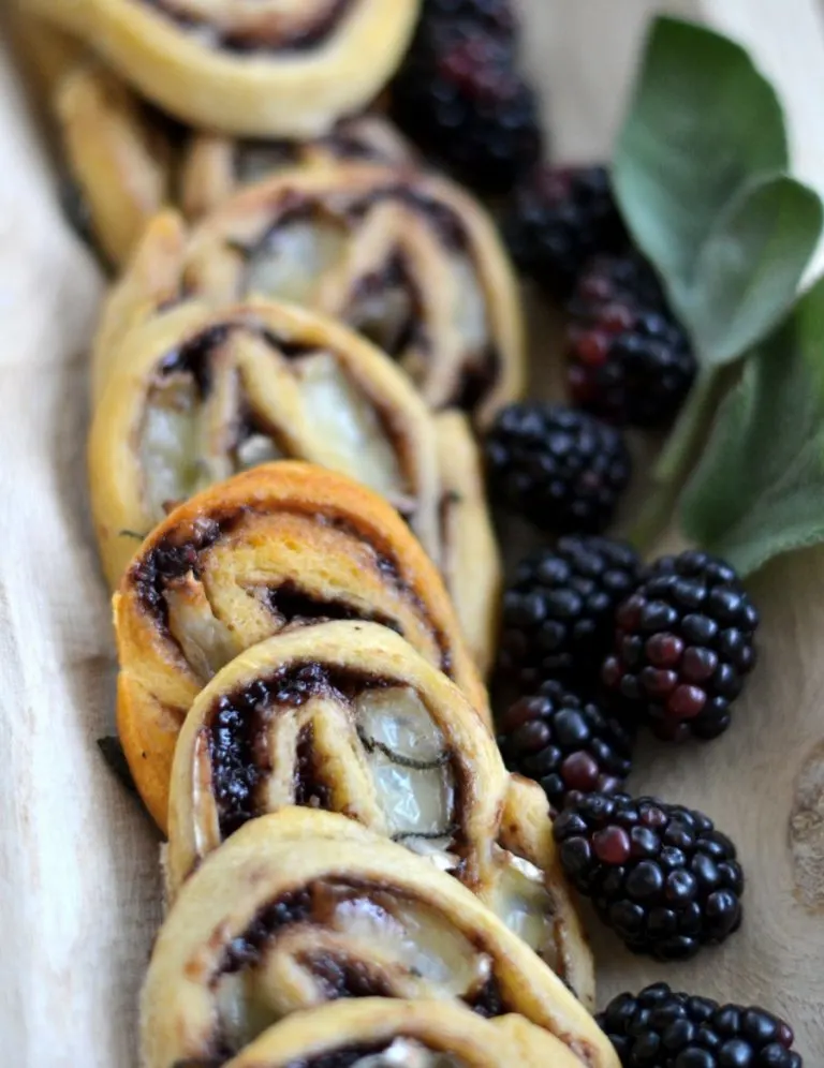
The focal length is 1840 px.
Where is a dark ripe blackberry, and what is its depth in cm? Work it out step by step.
Pixel: (683, 647)
Edge pixels: (664, 737), (703, 554)
Span in the image = sqrt((703 - 664)**2 + (737 - 554)**2) = 187 px
Real span ~ 2.4 cm
Distance from the camera = focal length * real span / span in the image = 1840 * 2.4 / 187 = 23.6 cm
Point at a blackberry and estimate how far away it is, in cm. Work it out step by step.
Pixel: (651, 871)
Edge pixels: (563, 811), (735, 929)
Span in the image = sqrt((735 - 563)**2 + (929 - 811)**2) = 209 px
Real span ~ 2.5 cm
Distance from the camera = focal length * real span / span in the image = 1840 * 2.5 / 209 = 22.0 cm
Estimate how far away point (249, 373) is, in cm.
25.5
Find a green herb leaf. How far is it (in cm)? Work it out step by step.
Pixel: (692, 146)
Edge pixels: (675, 309), (714, 32)
Span in the image = sqrt((714 - 675)**2 + (309 - 32)**2) = 280 px
Real span ~ 4.2 cm
Distance from the camera = focal length * real span / span in the image = 1840 * 4.2 / 280 = 27.6 cm
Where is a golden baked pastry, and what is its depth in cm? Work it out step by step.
Pixel: (359, 272)
Edge pixels: (163, 221), (520, 314)
Span in the image = sqrt((520 - 163)**2 + (314 - 221)**2) = 369 px
Real span ~ 5.7 cm
Distance from the camera = focal length * real span / span in the image = 1840 * 5.7 / 369 = 28.4 cm
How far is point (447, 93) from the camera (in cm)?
30.4
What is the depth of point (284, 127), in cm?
28.7
